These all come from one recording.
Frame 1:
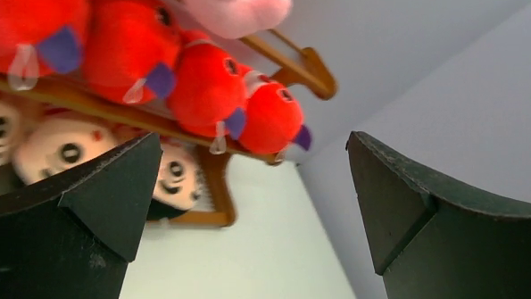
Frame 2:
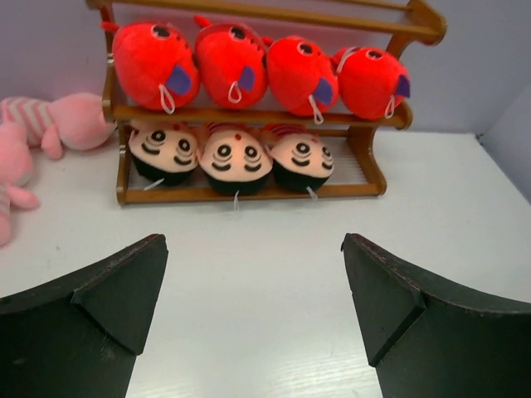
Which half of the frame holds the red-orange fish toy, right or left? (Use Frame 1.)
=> left
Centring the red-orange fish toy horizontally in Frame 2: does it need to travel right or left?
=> left
